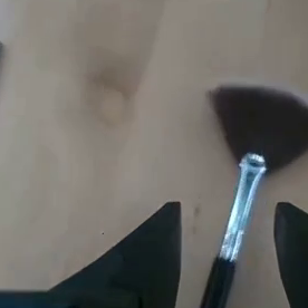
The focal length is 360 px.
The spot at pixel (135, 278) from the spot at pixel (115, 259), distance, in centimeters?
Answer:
Best guess: 0.8 centimeters.
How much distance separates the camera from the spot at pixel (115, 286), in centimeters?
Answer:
It's 6.1 centimeters away.
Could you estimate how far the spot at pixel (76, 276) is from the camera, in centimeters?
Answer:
It's roughly 6.5 centimeters from the lens.
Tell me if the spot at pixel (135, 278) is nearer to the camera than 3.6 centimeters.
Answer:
no
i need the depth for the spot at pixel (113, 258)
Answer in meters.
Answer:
0.071 meters from the camera.
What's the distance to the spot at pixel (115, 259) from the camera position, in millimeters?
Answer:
Looks like 71 millimeters.
